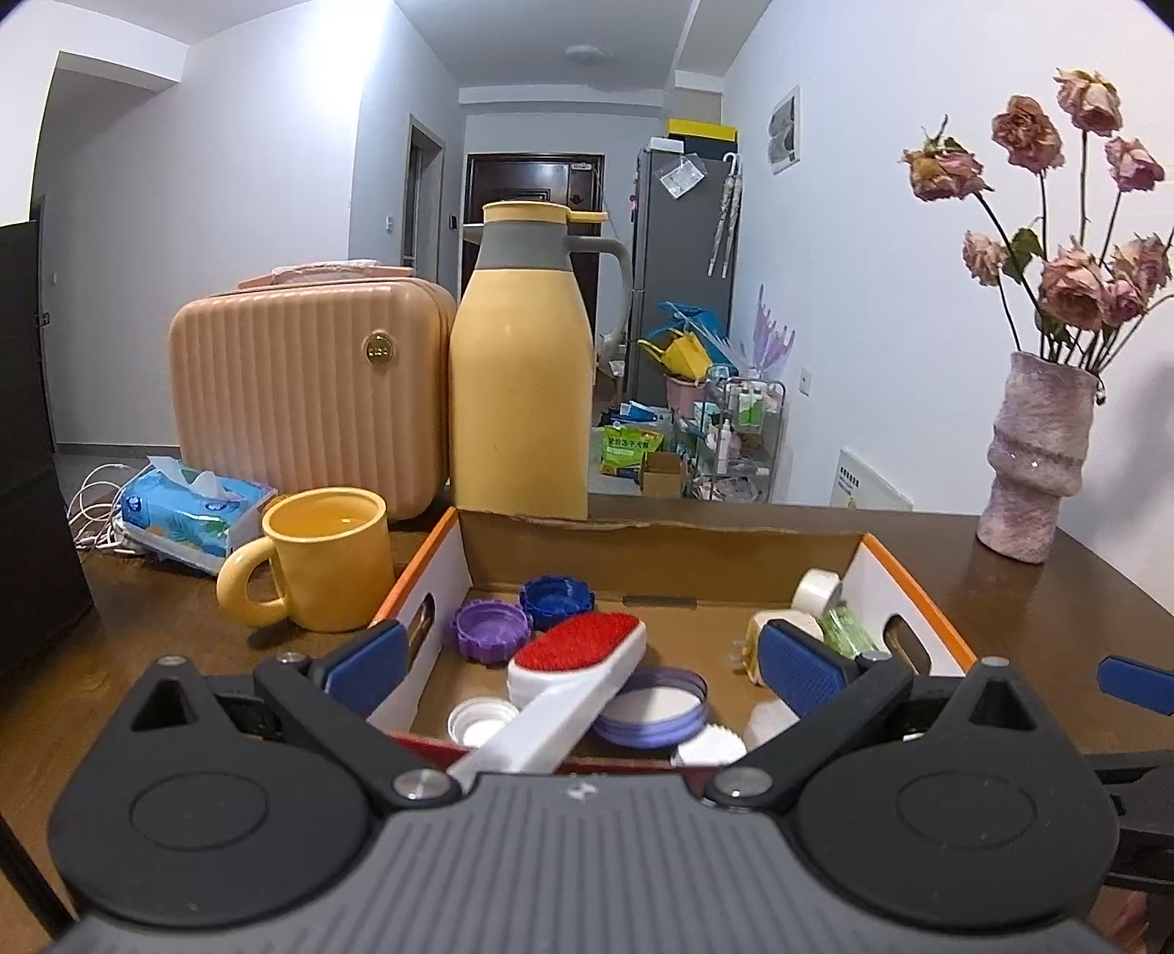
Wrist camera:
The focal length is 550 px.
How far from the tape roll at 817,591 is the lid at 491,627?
23.5 centimetres
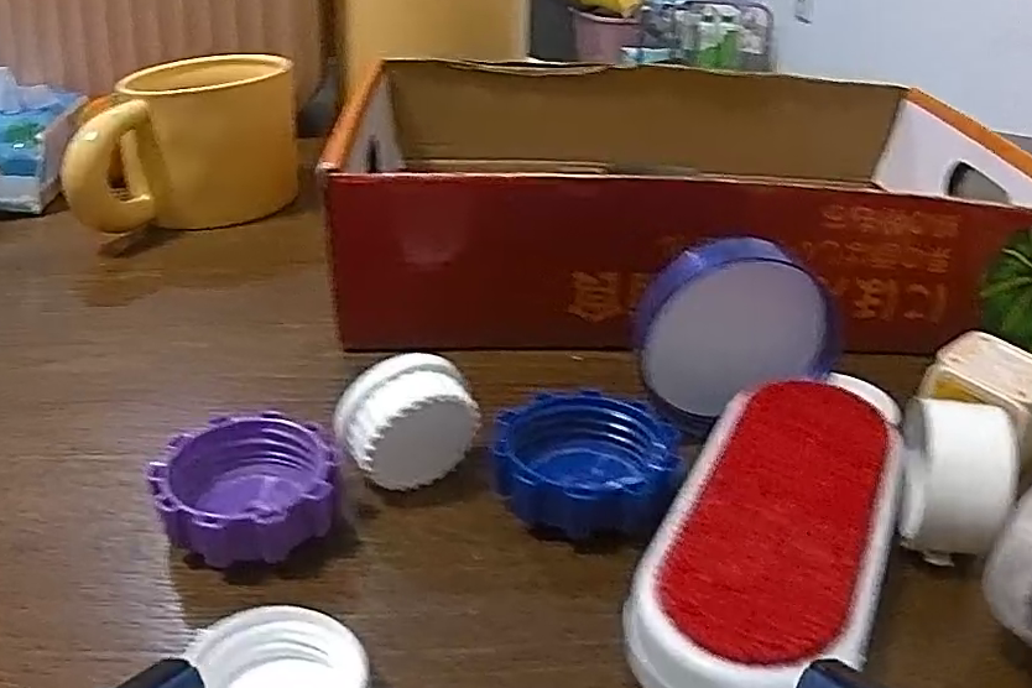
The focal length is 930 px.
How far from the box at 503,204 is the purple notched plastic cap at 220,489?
13.5 centimetres
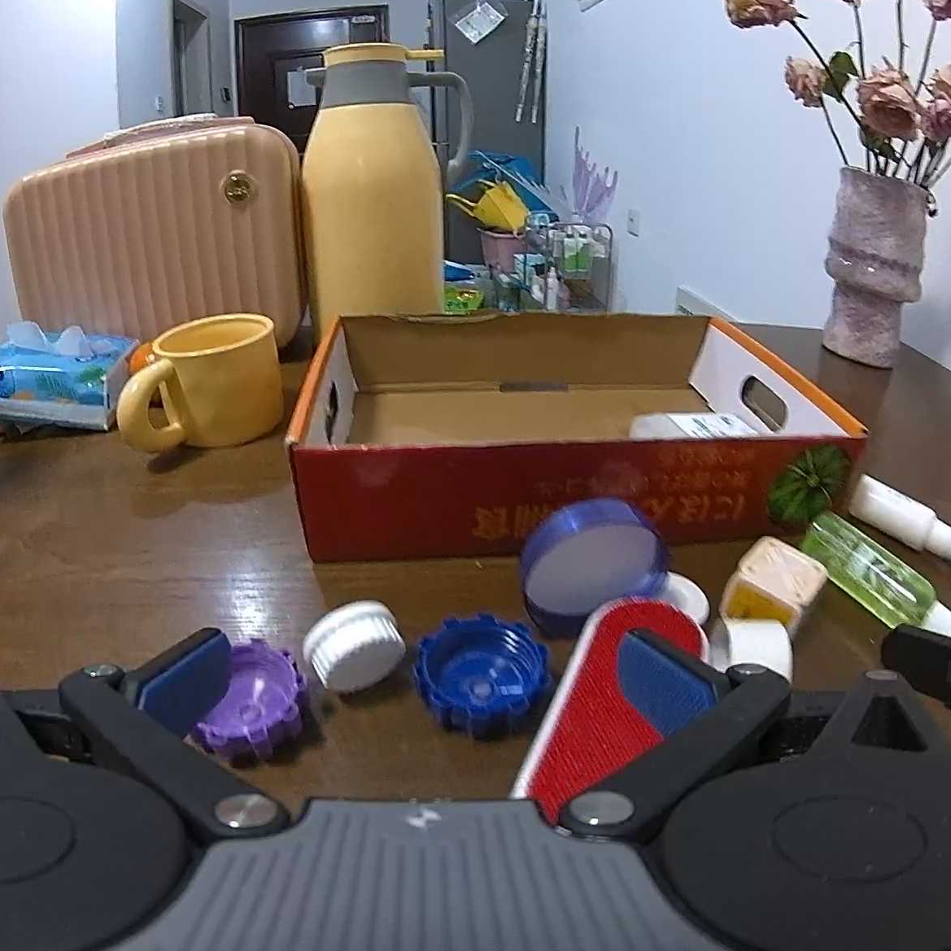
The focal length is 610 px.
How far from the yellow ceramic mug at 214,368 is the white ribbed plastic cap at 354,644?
25.9 centimetres
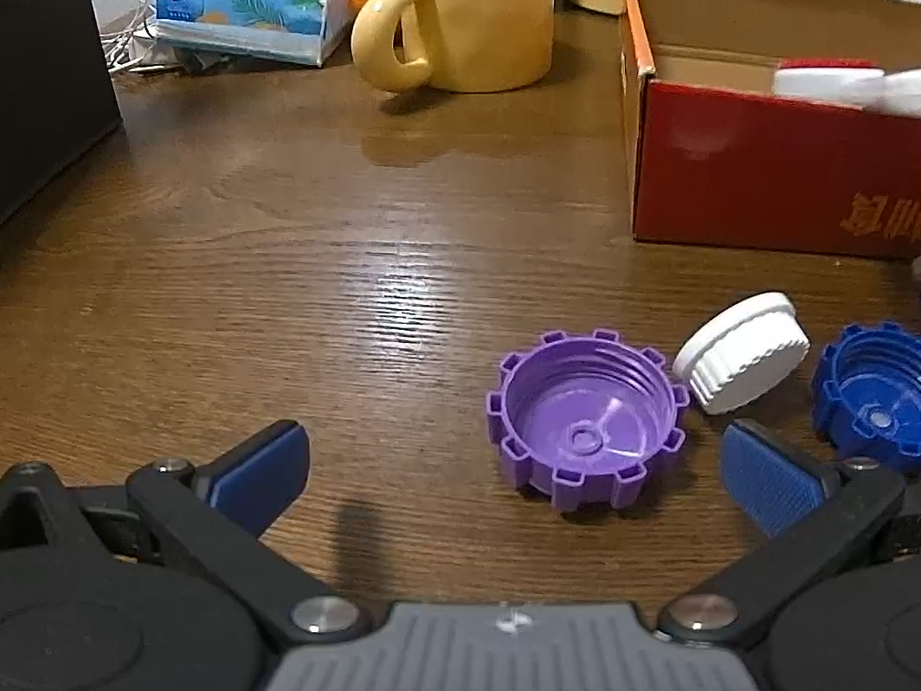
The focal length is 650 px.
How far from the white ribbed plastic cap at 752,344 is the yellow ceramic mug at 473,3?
25.7 centimetres
